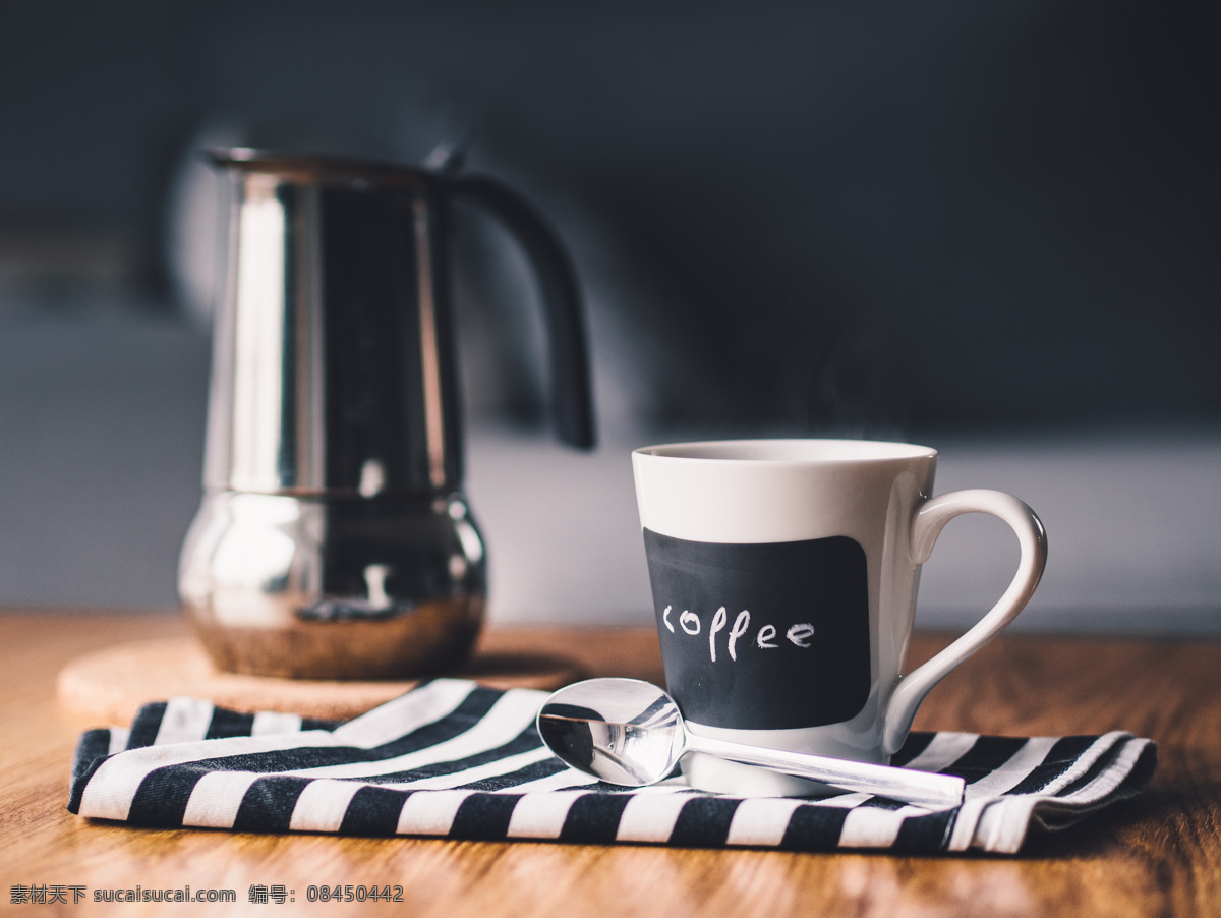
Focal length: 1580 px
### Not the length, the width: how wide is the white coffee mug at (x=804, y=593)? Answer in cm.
9.9 centimeters.

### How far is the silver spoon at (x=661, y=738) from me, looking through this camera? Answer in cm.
44.8 centimeters.

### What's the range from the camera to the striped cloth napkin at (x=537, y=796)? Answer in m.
0.422 meters.

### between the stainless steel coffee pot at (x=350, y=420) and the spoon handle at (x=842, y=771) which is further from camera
The stainless steel coffee pot.

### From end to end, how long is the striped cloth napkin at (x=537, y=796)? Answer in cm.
29.1 centimeters.

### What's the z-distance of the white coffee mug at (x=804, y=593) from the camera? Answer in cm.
43.7 centimeters.

